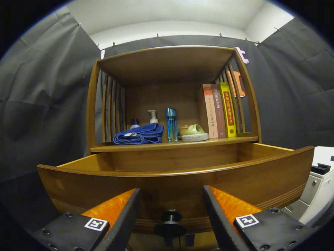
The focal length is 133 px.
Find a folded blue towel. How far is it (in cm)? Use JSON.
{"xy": [138, 134], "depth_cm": 49.7}
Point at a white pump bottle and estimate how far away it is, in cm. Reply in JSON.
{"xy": [152, 116], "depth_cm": 71.9}
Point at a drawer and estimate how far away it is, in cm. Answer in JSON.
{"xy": [175, 177], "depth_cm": 14.8}
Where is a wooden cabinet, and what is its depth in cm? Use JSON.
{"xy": [173, 108], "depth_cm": 74.5}
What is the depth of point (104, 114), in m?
0.508
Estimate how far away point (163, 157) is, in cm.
46.8
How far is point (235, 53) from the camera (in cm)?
38.5
